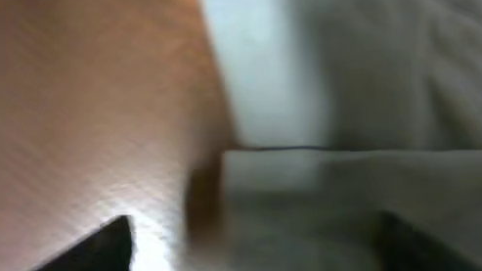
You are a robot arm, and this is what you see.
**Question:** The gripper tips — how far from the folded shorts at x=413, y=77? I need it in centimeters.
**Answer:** 10.2 cm

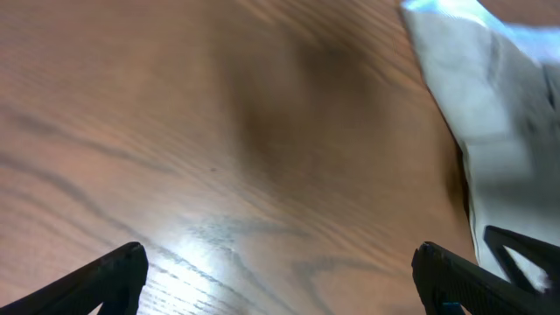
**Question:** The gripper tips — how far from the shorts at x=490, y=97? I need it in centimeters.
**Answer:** 33.6 cm

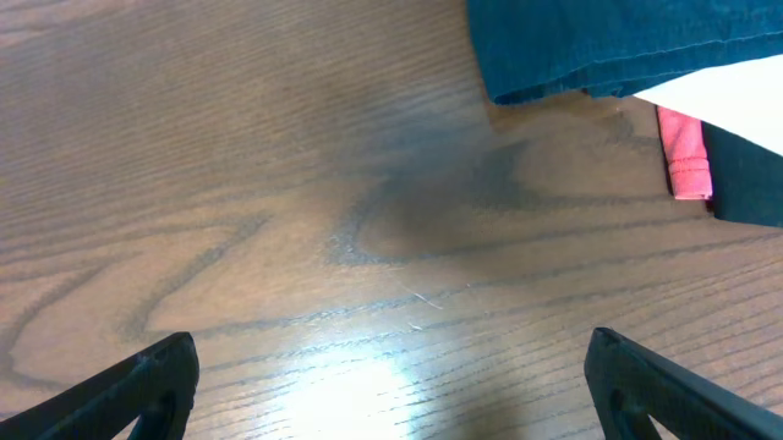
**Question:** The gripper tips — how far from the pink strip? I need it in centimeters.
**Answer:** 20.3 cm

